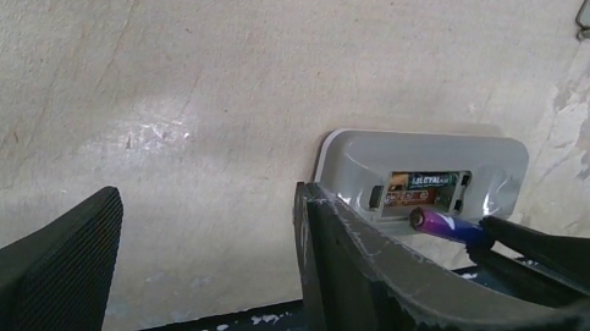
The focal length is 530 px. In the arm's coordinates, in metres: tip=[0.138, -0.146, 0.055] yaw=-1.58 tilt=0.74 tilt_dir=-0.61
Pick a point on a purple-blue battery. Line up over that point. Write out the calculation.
Purple-blue battery: pixel (434, 222)
Going straight down, the gripper lands at: (156, 140)
Error right in the picture ≈ 0.114 m
Error up in the picture ≈ -0.045 m
Picture right, in the arm's axes = (cos(yaw), sin(yaw)) = (cos(-1.58), sin(-1.58)) = (-0.009, -1.000)
Picture up, in the arm's axes = (-sin(yaw), cos(yaw)) = (1.000, -0.009)
Move = error right × picture right + error up × picture up = 0.114 × (-0.009, -1.000) + (-0.045) × (1.000, -0.009) = (-0.046, -0.114) m
Goal = tip + move = (0.138, -0.146) + (-0.046, -0.114) = (0.092, -0.260) m
Distance to move = √((-0.046)² + (-0.114)²) = 0.123 m
Lined up already (within 0.02 m)? 0.123 ≥ 0.02, so no
